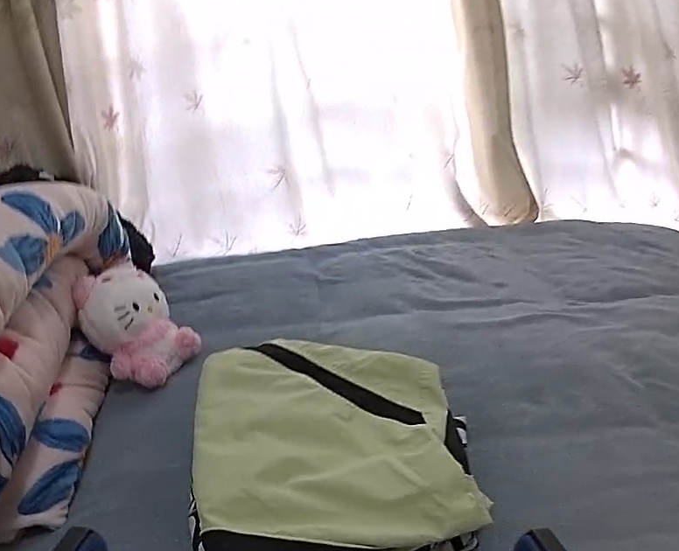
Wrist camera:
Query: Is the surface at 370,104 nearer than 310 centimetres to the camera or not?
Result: yes
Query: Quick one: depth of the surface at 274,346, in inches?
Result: Depth: 28.5 inches.
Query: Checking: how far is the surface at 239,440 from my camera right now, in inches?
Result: That's 22.7 inches.
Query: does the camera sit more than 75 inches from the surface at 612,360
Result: no
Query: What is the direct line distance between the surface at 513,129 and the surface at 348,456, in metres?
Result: Best guess: 1.011 metres.
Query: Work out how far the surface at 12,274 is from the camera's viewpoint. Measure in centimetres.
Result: Roughly 58.9 centimetres from the viewpoint.
